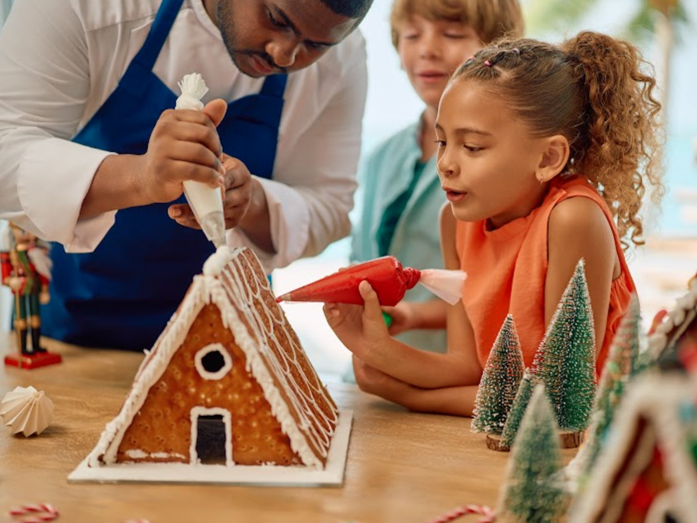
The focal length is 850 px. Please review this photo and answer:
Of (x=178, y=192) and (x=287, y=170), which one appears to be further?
(x=287, y=170)

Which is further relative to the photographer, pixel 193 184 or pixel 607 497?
pixel 193 184

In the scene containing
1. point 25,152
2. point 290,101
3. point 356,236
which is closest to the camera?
point 25,152

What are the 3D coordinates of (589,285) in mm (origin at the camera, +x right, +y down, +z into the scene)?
(356, 35, 1255)

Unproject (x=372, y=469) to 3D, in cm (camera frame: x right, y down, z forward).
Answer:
(3, 27, 112)

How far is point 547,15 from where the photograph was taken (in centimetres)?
727

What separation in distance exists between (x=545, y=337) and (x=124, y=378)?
30.8 inches

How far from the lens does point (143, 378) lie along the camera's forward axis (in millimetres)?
1048

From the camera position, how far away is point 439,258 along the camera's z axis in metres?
1.89

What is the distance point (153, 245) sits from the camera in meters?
1.70

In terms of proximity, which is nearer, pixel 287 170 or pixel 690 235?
pixel 287 170

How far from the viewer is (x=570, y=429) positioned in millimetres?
1172

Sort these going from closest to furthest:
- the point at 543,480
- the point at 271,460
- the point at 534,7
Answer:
the point at 543,480 → the point at 271,460 → the point at 534,7

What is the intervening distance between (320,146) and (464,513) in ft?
3.29

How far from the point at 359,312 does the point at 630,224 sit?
1.61ft

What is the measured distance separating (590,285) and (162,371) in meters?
0.63

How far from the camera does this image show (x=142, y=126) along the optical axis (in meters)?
1.58

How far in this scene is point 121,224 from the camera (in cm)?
168

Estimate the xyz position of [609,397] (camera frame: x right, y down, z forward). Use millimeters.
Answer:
(288, 150, 936)

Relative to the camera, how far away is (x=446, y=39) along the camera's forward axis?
6.00 ft

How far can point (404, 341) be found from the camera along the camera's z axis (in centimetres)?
193

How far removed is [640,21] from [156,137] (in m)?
6.46

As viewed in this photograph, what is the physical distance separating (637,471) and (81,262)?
1308mm
